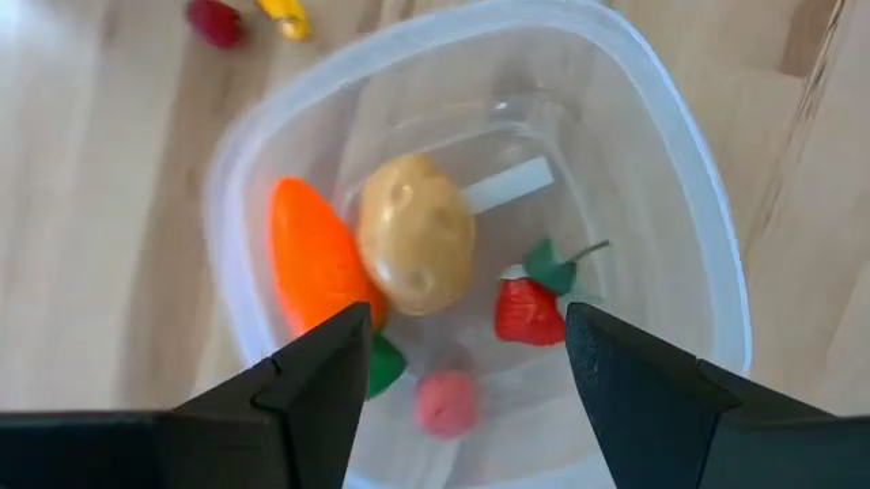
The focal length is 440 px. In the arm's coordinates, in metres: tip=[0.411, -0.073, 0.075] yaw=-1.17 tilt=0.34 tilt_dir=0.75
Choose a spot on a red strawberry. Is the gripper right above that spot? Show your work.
Red strawberry: pixel (530, 321)
Spot straight below the gripper: (486, 287)
Offset right in the picture ≈ 0.017 m
Offset up in the picture ≈ -0.009 m
Picture right, in the arm's axes = (cos(yaw), sin(yaw)) = (cos(-1.17), sin(-1.17)) = (0.390, -0.921)
Picture up, in the arm's axes = (-sin(yaw), cos(yaw)) = (0.921, 0.390)
Move = offset right * picture right + offset up * picture up = 0.017 * (0.390, -0.921) + (-0.009) * (0.921, 0.390) = (-0.002, -0.019) m
New position = tip + move = (0.411, -0.073) + (-0.002, -0.019) = (0.409, -0.092) m
Length of the move = sqrt((-0.002)^2 + (-0.019)^2) = 0.019 m
Lined up (within 0.02 m)? 0.019 < 0.02, so yes
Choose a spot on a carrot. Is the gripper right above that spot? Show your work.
Carrot: pixel (321, 279)
Spot straight below the gripper: (486, 287)
Offset right in the picture ≈ -0.060 m
Offset up in the picture ≈ 0.007 m
Picture right, in the arm's axes = (cos(yaw), sin(yaw)) = (cos(-1.17), sin(-1.17)) = (0.390, -0.921)
Picture up, in the arm's axes = (-sin(yaw), cos(yaw)) = (0.921, 0.390)
Move = offset right * picture right + offset up * picture up = -0.060 * (0.390, -0.921) + 0.007 * (0.921, 0.390) = (-0.017, 0.058) m
New position = tip + move = (0.411, -0.073) + (-0.017, 0.058) = (0.394, -0.015) m
Length of the move = sqrt((-0.017)^2 + 0.058^2) = 0.060 m
Lined up (within 0.02 m)? 0.060 >= 0.02, so no
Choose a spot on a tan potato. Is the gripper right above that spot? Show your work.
Tan potato: pixel (415, 237)
Spot straight below the gripper: (486, 287)
Offset right in the picture ≈ -0.023 m
Offset up in the picture ≈ 0.022 m
Picture right, in the arm's axes = (cos(yaw), sin(yaw)) = (cos(-1.17), sin(-1.17)) = (0.390, -0.921)
Picture up, in the arm's axes = (-sin(yaw), cos(yaw)) = (0.921, 0.390)
Move = offset right * picture right + offset up * picture up = -0.023 * (0.390, -0.921) + 0.022 * (0.921, 0.390) = (0.011, 0.030) m
New position = tip + move = (0.411, -0.073) + (0.011, 0.030) = (0.422, -0.043) m
Length of the move = sqrt(0.011^2 + 0.030^2) = 0.032 m
Lined up (within 0.02 m)? 0.032 >= 0.02, so no
